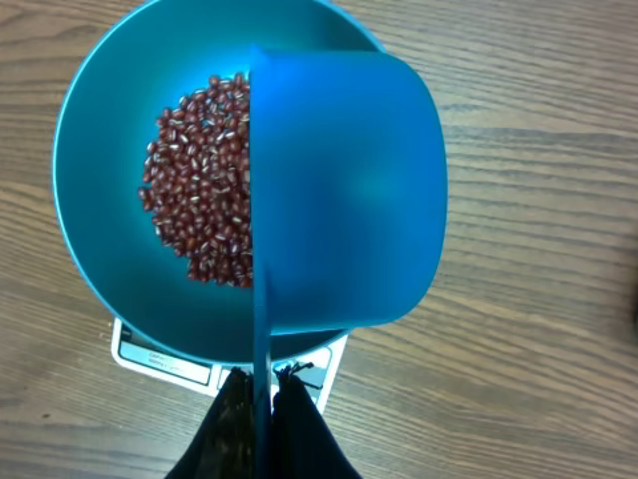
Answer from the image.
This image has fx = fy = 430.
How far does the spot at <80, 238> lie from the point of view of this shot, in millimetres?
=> 195 mm.
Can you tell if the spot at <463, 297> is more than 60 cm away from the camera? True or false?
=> False.
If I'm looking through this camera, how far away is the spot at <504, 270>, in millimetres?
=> 289 mm.
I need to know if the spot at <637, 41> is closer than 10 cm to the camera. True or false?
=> False.
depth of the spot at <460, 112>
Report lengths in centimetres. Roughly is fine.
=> 28 cm.
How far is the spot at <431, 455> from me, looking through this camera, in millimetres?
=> 307 mm.
